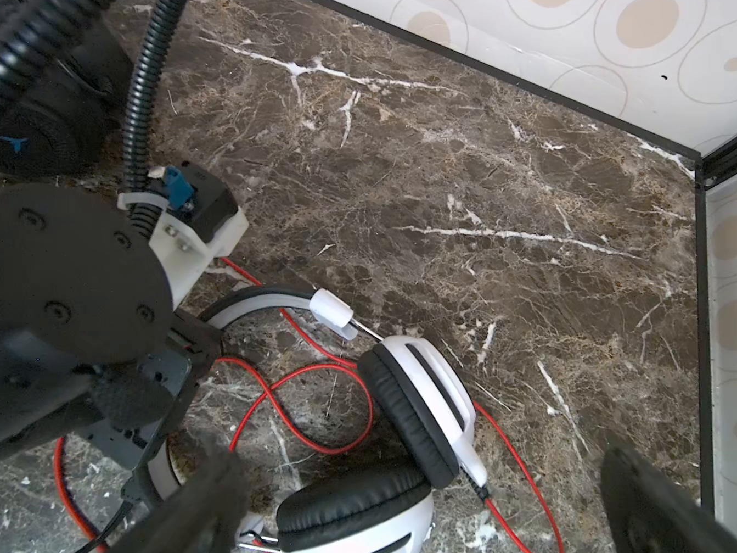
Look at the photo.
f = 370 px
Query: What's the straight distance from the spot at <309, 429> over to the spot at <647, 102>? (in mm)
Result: approx. 522 mm
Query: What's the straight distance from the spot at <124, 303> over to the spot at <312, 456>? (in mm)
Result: approx. 217 mm
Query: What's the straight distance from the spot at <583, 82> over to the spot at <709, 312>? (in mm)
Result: approx. 317 mm
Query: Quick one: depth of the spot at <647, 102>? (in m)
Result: approx. 0.412 m
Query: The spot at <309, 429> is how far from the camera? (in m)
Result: approx. 0.313 m
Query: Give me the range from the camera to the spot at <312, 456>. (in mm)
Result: approx. 308 mm
